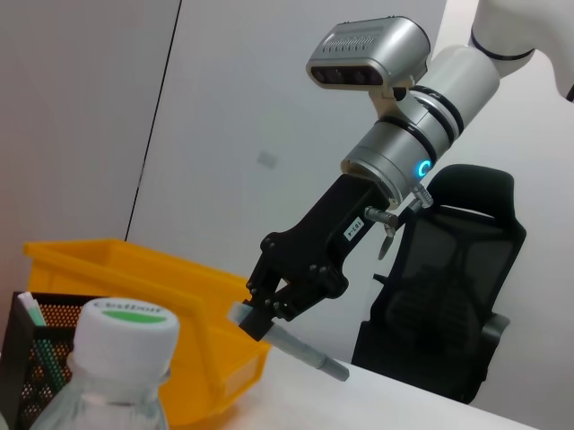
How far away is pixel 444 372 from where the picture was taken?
6.603ft

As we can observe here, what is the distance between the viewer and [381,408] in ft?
2.122

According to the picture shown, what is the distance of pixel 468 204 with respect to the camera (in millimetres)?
2306

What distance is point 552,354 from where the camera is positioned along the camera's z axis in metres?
2.347

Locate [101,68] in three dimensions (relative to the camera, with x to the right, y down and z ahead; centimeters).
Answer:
(-22.4, -18.7, 69.0)

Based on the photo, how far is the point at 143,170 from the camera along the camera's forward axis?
89.1cm

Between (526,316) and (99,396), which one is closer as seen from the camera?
(99,396)

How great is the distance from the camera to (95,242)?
1.958 ft

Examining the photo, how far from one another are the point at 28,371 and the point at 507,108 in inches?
92.85

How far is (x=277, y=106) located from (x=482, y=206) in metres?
1.660

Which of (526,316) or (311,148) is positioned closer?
(311,148)

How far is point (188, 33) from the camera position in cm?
87.0

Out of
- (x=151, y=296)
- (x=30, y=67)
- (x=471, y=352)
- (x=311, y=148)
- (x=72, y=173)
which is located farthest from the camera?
(x=471, y=352)

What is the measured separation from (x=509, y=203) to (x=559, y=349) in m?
0.685

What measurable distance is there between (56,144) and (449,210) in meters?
1.999

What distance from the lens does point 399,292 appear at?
7.746ft

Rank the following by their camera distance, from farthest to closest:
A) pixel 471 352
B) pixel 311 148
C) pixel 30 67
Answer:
pixel 471 352 → pixel 311 148 → pixel 30 67

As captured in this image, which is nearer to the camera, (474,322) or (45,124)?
(45,124)

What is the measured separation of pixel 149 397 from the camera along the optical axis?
17.6 cm

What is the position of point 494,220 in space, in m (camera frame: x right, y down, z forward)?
(0.882, 0.014, 2.265)

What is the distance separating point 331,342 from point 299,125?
33.9 cm

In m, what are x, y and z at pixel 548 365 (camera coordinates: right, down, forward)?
(1.143, 0.635, 2.354)

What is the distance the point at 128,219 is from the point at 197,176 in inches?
5.32
